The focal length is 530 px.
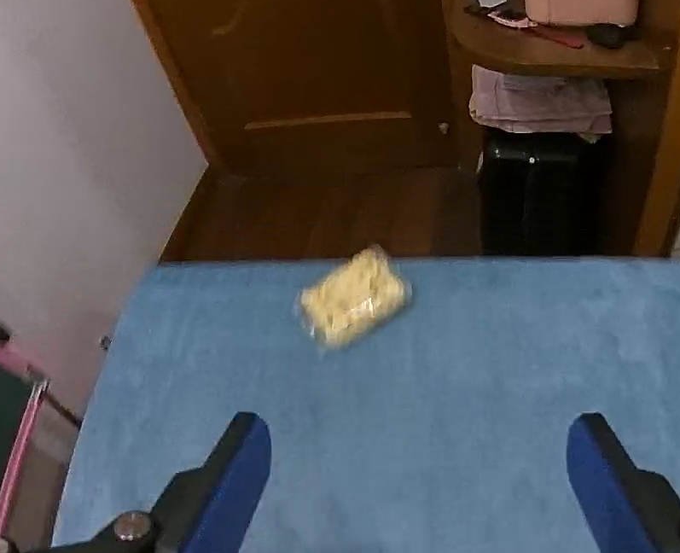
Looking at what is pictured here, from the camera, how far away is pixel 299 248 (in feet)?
4.973

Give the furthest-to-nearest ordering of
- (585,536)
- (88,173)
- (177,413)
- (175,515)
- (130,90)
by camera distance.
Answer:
(130,90)
(88,173)
(177,413)
(585,536)
(175,515)

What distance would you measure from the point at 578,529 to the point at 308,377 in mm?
265

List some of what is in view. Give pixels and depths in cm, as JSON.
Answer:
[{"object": "blue-covered table", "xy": [589, 361], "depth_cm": 40.4}]

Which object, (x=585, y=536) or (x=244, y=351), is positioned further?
(x=244, y=351)

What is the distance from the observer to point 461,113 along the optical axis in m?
1.376

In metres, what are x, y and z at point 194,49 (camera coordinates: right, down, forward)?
(-0.444, -0.658, 1.397)

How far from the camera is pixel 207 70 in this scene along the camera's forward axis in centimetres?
145.1

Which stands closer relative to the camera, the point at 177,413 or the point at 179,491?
the point at 179,491

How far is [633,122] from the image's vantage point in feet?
2.413

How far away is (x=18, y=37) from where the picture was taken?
3.040 ft

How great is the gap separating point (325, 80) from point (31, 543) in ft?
4.684

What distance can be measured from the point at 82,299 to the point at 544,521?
1.205m

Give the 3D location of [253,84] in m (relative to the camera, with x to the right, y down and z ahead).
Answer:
(-0.268, -0.567, 1.469)

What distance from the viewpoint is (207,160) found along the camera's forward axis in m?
1.734

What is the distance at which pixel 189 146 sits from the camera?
163.3 centimetres

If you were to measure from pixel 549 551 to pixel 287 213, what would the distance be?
1.395m

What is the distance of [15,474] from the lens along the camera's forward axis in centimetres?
65.5
